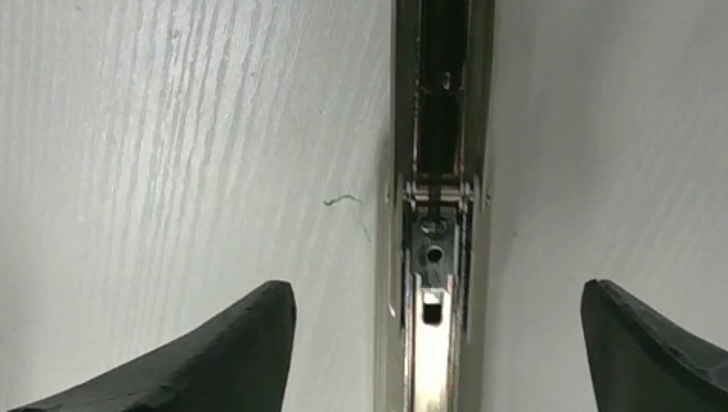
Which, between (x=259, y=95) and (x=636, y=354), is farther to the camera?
(x=259, y=95)

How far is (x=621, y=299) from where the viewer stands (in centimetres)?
12.1

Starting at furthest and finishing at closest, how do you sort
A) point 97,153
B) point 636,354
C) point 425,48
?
1. point 97,153
2. point 425,48
3. point 636,354

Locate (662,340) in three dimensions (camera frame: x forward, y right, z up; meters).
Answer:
(0.099, 0.047, -0.021)

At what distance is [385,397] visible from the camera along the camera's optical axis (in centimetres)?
21.8

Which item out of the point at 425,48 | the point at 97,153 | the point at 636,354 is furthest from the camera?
the point at 97,153

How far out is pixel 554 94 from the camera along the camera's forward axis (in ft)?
0.572

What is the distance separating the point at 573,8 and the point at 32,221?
0.536 ft

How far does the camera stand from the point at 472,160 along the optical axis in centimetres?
15.8

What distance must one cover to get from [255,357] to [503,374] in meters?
0.115

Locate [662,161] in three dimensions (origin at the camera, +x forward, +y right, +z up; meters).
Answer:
(0.178, 0.084, 0.013)

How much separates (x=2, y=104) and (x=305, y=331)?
4.14 inches

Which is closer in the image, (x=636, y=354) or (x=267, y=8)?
(x=636, y=354)

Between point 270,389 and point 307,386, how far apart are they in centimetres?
9.1

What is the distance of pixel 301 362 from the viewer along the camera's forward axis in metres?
0.216

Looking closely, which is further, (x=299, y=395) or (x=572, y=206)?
(x=299, y=395)

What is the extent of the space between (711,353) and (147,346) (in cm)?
17.5

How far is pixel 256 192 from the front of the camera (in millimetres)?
194

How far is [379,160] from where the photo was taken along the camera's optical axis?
0.187m

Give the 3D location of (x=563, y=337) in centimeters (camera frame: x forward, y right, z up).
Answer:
(20.4, 6.4, -4.2)

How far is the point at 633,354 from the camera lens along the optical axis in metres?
0.107

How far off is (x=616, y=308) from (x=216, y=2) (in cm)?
12.3

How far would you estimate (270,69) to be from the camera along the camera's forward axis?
0.589ft
